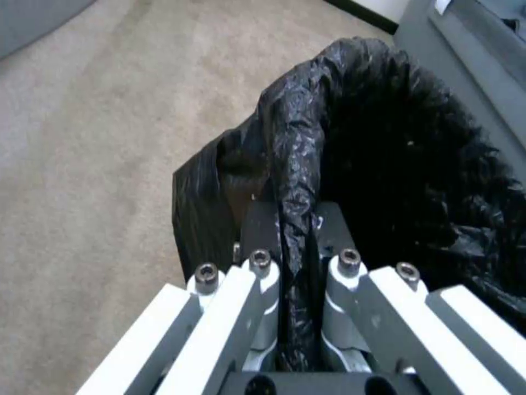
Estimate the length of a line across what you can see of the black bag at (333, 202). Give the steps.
Physical span ≈ 23.1 cm
Edge pixels: (173, 230), (509, 173)
Span in pixels = √((509 - 173)² + (230 - 173)²) = 341 px
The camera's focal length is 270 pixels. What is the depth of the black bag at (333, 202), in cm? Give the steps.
Distance from the camera = focal length · physical span / span in pixels = 270 · 23.1 / 341 = 18.3 cm
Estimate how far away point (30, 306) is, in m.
0.36
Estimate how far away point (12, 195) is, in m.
0.42
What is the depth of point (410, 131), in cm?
19.3
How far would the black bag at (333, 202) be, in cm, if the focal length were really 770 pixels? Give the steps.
Distance from the camera = focal length · physical span / span in pixels = 770 · 23.1 / 341 = 52.2 cm
